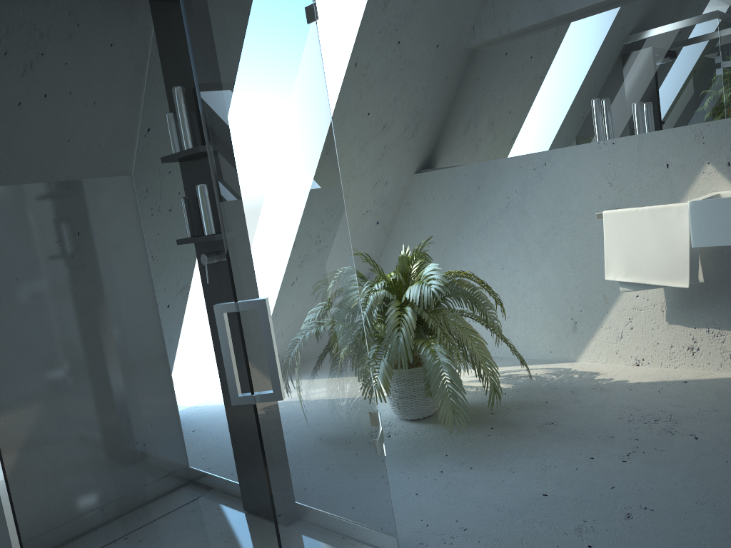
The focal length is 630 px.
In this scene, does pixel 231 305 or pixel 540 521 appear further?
pixel 540 521

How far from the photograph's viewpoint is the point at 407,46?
11.2 feet

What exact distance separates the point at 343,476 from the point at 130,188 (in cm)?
180

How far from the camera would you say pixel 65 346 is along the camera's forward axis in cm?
246

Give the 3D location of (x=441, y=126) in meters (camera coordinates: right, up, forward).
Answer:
(0.49, 0.96, 4.11)

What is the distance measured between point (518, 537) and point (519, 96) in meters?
2.59

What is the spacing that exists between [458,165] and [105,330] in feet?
8.01

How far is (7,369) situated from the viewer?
231 cm

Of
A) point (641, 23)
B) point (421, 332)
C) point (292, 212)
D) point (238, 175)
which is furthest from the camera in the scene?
point (641, 23)

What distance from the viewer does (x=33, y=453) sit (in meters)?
2.37

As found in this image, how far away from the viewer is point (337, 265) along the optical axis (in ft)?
5.30

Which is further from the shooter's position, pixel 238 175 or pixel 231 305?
pixel 238 175

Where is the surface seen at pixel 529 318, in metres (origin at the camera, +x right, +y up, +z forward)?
(0.99, -0.27, 3.83)

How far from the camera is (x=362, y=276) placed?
3.10m

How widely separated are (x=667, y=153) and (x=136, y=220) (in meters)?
2.53

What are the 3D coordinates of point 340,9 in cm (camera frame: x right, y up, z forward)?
(-12, 131, 315)

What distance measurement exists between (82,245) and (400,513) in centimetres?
160

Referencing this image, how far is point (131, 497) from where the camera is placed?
8.64ft

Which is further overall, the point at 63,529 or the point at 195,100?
the point at 63,529

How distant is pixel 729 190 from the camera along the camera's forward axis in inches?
117

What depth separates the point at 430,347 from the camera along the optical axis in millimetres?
2742

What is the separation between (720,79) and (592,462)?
6.36 feet

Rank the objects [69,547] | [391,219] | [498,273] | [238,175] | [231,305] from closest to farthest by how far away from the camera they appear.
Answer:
[231,305], [238,175], [69,547], [498,273], [391,219]
